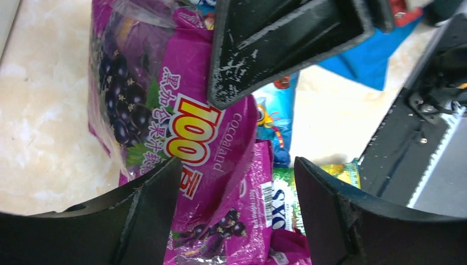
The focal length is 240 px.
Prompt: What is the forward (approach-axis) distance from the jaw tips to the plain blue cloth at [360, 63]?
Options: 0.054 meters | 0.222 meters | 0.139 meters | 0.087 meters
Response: 0.222 meters

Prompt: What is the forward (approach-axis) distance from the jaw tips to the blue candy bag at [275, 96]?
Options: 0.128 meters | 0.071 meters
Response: 0.128 meters

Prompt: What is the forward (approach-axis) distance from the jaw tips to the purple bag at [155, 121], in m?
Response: 0.009 meters

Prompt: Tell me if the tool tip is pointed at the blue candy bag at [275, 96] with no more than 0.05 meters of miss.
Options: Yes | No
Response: No

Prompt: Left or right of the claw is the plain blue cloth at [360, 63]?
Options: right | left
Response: right

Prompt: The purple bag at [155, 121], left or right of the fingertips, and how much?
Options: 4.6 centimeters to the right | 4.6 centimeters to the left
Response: 4.6 centimeters to the left

